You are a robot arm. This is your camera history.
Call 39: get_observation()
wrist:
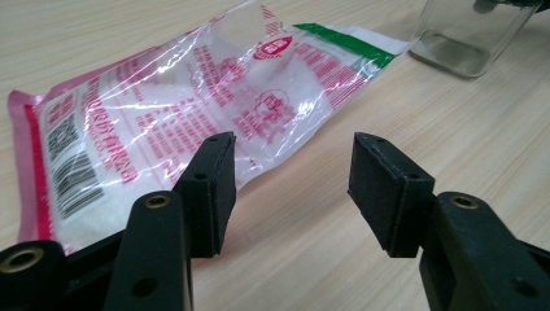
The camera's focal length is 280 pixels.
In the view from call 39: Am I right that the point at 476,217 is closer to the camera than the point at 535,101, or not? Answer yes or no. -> yes
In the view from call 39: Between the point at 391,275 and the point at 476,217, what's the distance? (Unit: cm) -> 9.6 centimeters
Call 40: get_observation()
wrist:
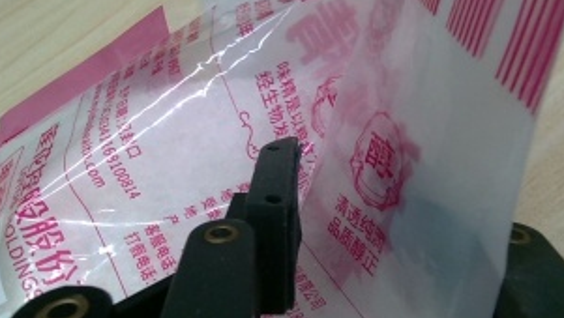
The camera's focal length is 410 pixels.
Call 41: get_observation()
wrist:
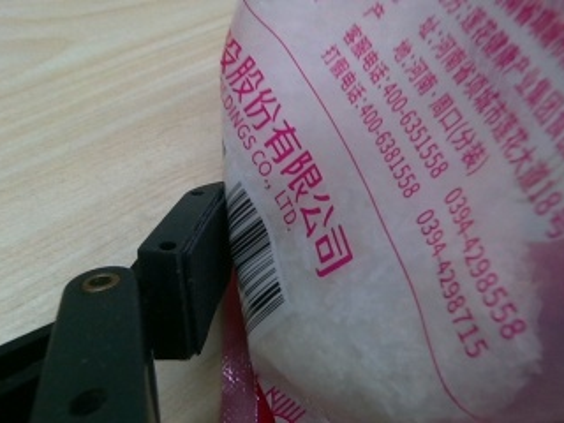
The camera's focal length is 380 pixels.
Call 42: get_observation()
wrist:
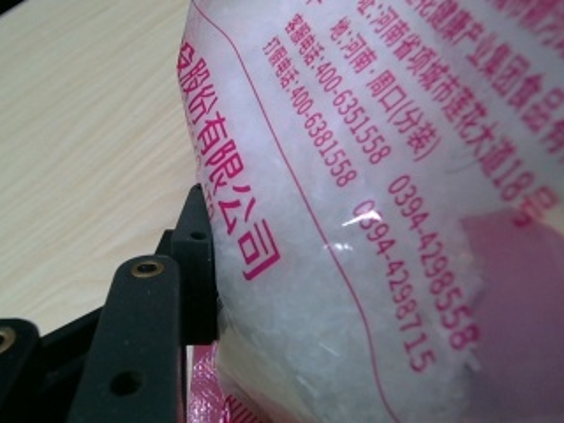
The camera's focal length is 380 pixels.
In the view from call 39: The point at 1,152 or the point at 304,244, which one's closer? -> the point at 304,244
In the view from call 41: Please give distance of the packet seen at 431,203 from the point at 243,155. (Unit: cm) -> 4.2 centimeters
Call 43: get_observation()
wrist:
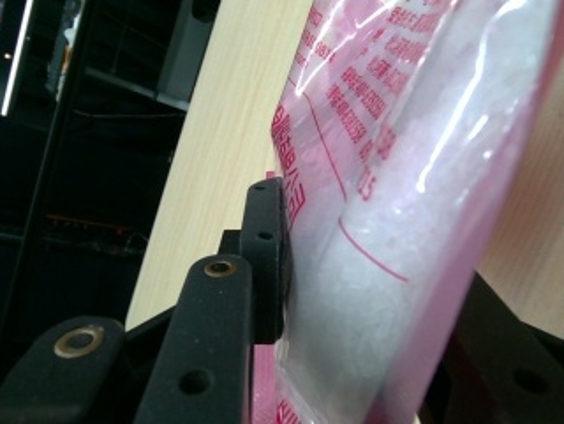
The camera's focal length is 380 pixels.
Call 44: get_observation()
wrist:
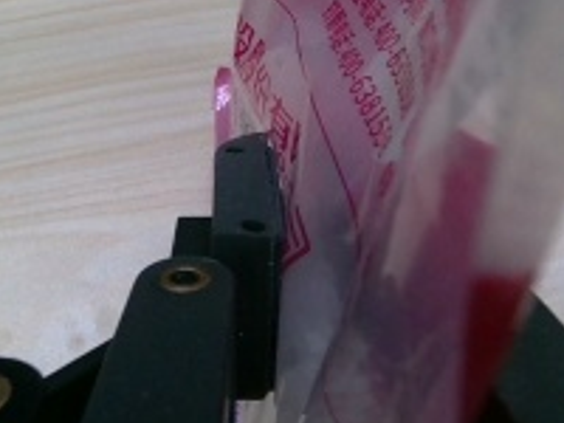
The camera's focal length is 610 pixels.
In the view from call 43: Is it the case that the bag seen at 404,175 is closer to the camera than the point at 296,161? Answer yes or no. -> yes
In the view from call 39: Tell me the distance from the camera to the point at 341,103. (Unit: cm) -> 14.9 centimeters
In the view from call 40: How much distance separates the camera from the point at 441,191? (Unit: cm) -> 6.0 centimeters
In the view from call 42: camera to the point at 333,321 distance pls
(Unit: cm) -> 6.5 centimeters
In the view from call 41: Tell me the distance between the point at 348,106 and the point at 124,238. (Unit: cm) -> 8.1 centimeters
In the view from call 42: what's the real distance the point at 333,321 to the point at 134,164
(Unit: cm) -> 18.5 centimeters
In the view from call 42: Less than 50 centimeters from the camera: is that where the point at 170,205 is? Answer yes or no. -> yes
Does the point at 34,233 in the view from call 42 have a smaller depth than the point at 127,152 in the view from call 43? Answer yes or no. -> yes
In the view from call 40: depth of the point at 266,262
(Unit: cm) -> 7.8 centimeters
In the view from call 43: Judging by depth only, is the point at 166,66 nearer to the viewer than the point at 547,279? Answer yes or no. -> no
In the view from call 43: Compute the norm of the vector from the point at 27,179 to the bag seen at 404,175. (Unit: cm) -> 188.8 centimeters
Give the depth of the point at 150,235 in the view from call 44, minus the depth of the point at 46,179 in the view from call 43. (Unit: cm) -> -86.5 centimeters
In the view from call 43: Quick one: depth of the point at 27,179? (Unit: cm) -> 160.3 centimeters
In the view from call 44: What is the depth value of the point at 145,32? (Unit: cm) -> 20.9 centimeters
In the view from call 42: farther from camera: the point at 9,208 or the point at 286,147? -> the point at 9,208
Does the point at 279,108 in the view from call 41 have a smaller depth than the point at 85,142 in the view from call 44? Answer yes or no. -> yes
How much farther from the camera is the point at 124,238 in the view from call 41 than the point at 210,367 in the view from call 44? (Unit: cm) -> 5.5 centimeters
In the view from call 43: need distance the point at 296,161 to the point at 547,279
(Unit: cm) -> 11.2 centimeters
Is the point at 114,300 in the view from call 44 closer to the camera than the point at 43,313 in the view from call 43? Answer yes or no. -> yes
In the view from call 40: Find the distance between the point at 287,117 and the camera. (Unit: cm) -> 12.2 centimeters
